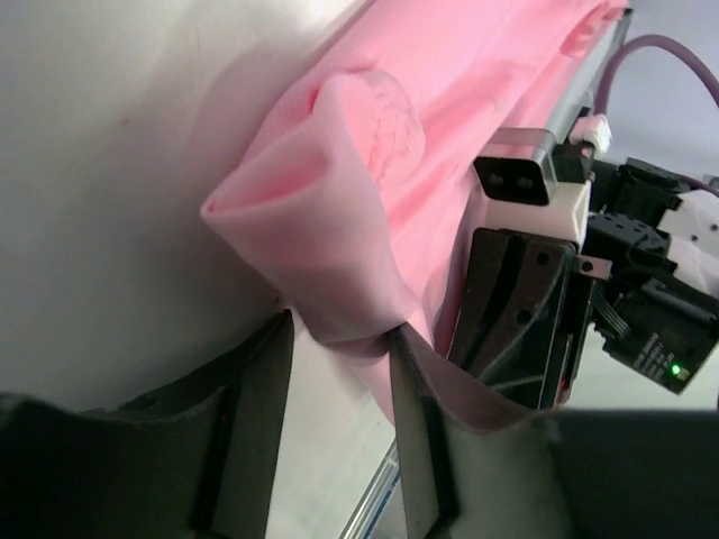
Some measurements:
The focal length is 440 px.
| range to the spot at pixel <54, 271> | 3.1 inches |
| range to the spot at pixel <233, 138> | 3.9 inches |
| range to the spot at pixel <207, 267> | 4.3 inches |
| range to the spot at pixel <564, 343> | 9.7 inches |
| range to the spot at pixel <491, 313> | 9.8 inches |
